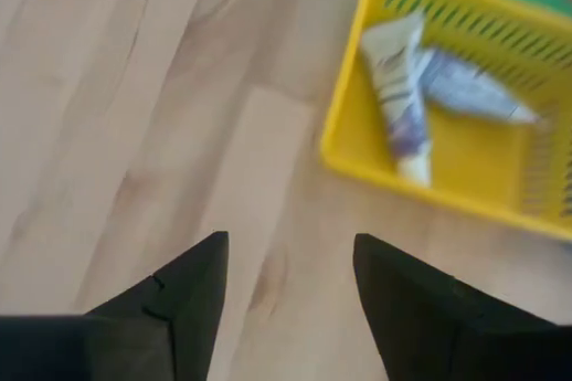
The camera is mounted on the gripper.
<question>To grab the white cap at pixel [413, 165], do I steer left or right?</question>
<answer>Right</answer>
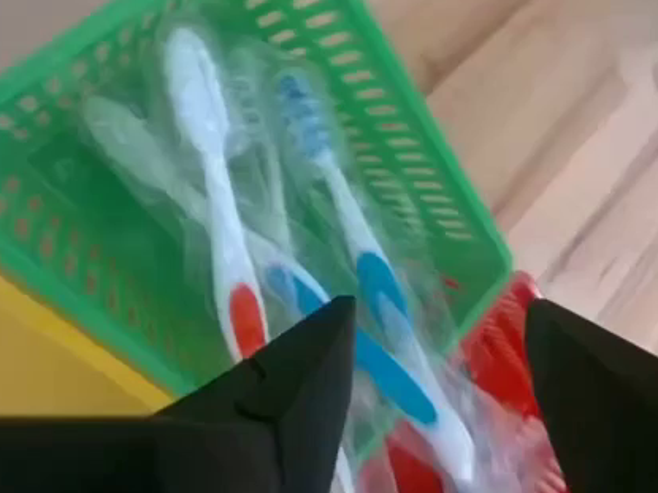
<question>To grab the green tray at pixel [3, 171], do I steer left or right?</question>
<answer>Left</answer>
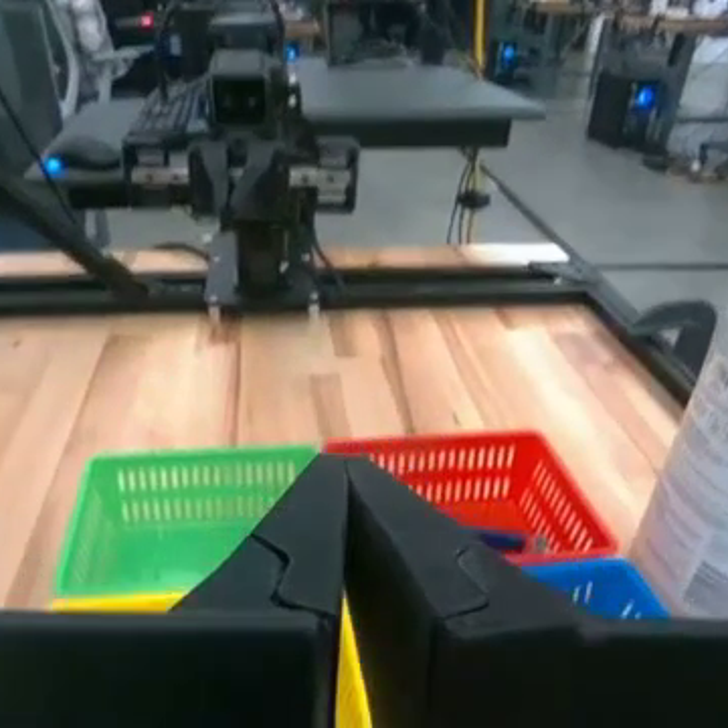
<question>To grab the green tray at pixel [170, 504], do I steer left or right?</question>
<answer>Left</answer>
